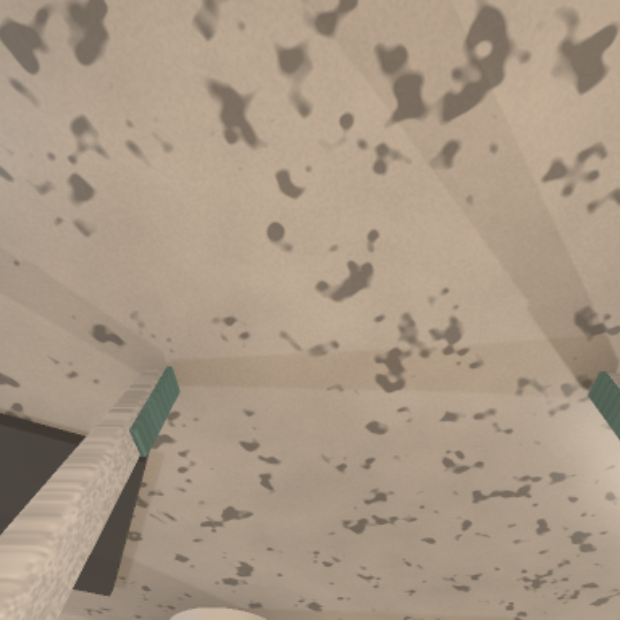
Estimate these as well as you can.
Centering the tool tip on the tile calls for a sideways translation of 116 mm to the left.
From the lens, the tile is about 118 mm away.
